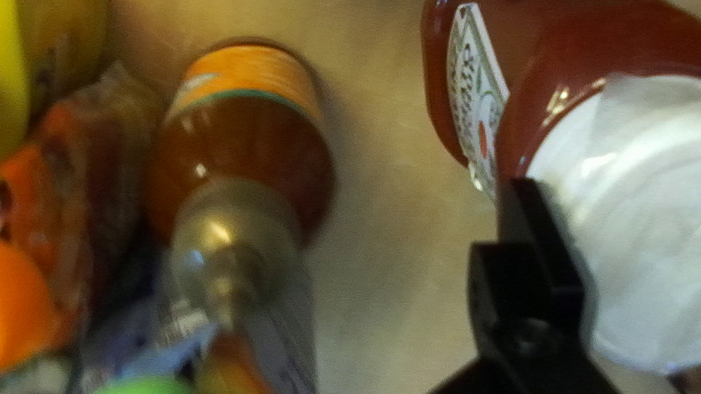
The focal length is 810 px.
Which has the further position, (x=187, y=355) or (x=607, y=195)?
(x=187, y=355)

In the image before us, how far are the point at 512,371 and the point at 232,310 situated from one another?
79mm

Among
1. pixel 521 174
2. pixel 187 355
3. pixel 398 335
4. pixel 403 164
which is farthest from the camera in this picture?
pixel 398 335

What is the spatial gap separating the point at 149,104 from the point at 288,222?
0.385 ft

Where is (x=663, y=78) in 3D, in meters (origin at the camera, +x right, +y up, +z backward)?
(0.060, 0.023, -0.157)

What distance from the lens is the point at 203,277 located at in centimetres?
18.4

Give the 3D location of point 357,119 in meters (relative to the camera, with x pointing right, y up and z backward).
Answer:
(0.003, 0.032, -0.338)

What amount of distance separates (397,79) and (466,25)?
0.336ft

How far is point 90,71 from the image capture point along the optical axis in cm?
29.5

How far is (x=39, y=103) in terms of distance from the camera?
0.229 meters

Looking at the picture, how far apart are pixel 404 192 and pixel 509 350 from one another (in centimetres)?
23.6

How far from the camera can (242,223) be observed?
0.188m

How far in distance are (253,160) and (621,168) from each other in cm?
10.5

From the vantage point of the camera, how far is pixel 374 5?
0.321m

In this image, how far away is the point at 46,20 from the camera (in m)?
0.238

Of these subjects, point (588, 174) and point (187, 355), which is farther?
point (187, 355)

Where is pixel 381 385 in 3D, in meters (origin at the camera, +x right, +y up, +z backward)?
(0.015, -0.091, -0.392)

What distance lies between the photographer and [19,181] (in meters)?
0.200

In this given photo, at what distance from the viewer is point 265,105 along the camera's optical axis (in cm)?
23.3

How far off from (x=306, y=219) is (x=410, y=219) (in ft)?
0.445

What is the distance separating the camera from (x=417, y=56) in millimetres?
330

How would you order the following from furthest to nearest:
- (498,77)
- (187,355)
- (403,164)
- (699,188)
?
(403,164), (187,355), (498,77), (699,188)

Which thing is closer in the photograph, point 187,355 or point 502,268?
point 502,268
